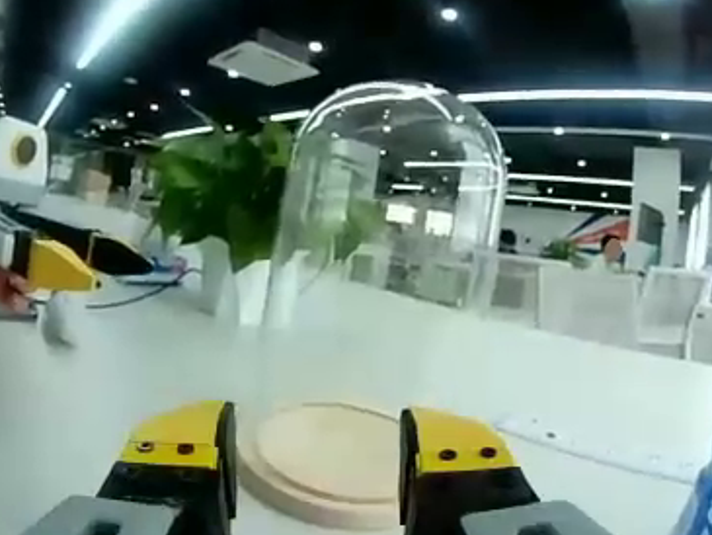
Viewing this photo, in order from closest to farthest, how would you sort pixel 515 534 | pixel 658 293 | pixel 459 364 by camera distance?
pixel 515 534 → pixel 459 364 → pixel 658 293

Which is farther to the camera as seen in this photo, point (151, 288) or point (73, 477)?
point (151, 288)

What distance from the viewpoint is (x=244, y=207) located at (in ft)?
1.73

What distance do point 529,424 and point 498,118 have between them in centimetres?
482.5

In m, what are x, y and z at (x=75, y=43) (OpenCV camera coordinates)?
(-3.140, -2.428, 3.336)

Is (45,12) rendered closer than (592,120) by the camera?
Yes

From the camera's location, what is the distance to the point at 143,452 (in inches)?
3.10

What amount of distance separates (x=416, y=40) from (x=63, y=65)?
430.1 centimetres

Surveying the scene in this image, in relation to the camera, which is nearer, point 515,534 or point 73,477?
point 515,534

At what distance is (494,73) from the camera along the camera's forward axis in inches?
139.33

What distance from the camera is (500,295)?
205.6 centimetres

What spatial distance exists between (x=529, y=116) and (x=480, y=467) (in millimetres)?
5044

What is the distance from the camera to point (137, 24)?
3161 mm

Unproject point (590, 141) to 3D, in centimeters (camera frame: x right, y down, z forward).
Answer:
(304.7, -149.2, 452.6)

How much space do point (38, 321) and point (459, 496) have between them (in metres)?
0.50

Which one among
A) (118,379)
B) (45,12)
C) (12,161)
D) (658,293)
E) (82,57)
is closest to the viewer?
(12,161)

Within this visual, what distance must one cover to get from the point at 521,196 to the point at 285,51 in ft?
12.07

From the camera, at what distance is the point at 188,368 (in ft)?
1.33

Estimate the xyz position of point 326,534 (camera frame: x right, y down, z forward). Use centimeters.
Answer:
(-1.3, 15.6, 20.4)

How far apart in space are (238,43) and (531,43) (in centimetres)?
273.0

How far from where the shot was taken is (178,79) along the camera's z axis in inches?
169.75

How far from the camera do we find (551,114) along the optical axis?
4.20 meters

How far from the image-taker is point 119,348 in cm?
39.6
